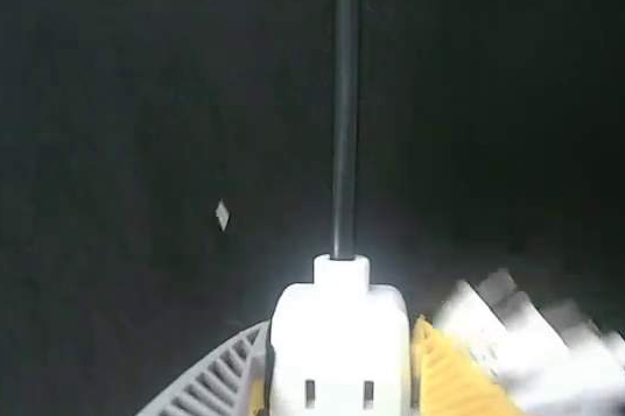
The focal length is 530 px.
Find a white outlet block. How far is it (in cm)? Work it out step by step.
Pixel: (341, 328)
Endpoints: (272, 384), (410, 386)
Size in pixels = sqrt((410 - 272)^2 + (386 - 384)^2) = 138 px
Physical size: about 3.1 cm
Distance from the camera = focal length * physical size / size in pixels = 530 * 3.1 / 138 = 11.9 cm
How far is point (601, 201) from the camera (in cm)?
19.7
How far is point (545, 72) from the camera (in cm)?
18.8
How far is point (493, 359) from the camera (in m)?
0.19
